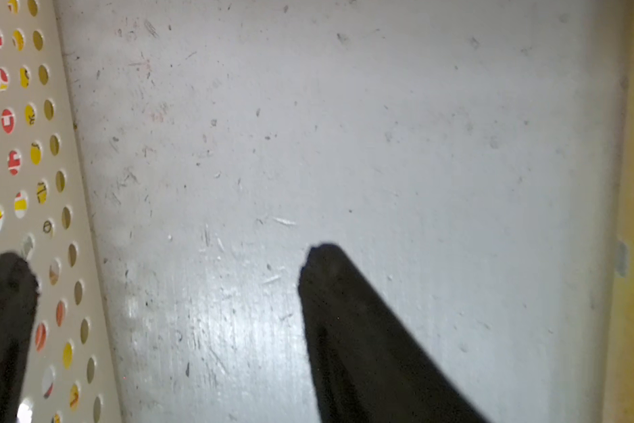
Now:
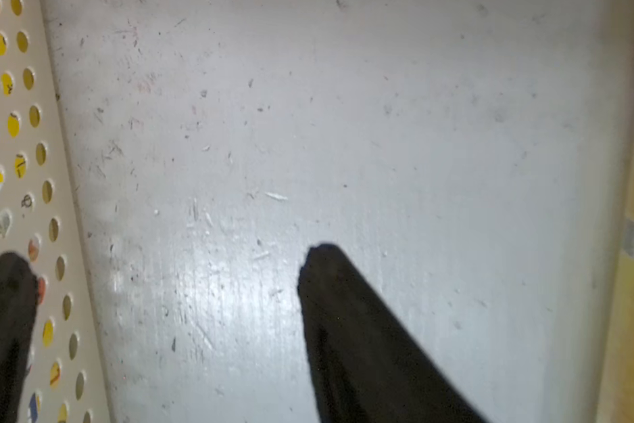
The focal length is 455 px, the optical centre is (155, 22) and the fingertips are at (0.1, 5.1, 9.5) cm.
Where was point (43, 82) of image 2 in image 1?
[62, 113]
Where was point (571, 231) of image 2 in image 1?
[567, 254]
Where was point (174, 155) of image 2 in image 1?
[186, 182]
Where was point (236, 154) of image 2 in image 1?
[246, 181]
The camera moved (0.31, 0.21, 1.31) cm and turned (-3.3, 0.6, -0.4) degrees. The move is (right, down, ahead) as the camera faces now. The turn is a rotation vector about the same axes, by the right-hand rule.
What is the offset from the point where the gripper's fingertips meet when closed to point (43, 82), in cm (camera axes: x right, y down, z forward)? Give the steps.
In image 1: (62, 113)
Lens distortion: small
Corrected for the turn = (62, 113) rotated by (3.3, -0.6, 0.4) degrees = (57, 86)
Shift in x = 57 - 43 = 14 px
Pixels from centre = 57 - 155 = -98 px
Depth = (focal length * move right - pixels from centre * move ahead) / shift = (455 * 0.31 - (-98) * 1.31) / 14 = (141.05 - (-128.38)) / 14 = 269.43 / 14 = 19.2 cm
Right of the camera ≈ -4.8 cm
Down from the camera ≈ 2.4 cm
From the fingertips = (right, down, depth) - fingertips = (-4.8, 2.4, 19.2) - (0.1, 5.1, 9.5) = (-4.9, -2.7, 9.7) cm
Would closing now pinch that exact spot? no
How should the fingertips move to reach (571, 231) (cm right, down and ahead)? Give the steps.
In image 1: (567, 254)
Lens distortion: small
Corrected for the turn = (567, 254) rotated by (3.3, -0.6, 0.4) degrees = (546, 223)
Shift in x = 546 - 571 = -25 px
Pixels from centre = 546 - 155 = 391 px
Depth = (focal length * move right - pixels from centre * move ahead) / shift = (455 * 0.31 - 391 * 1.31) / (-25) = (141.05 - 512.21) / (-25) = -371.16 / (-25) = 14.8 cm
Right of the camera ≈ 13.5 cm
Down from the camera ≈ 6.4 cm
From the fingertips = (right, down, depth) - fingertips = (13.5, 6.4, 14.8) - (0.1, 5.1, 9.5) = (13.4, 1.3, 5.3) cm
Would closing now pinch that exact spot? no
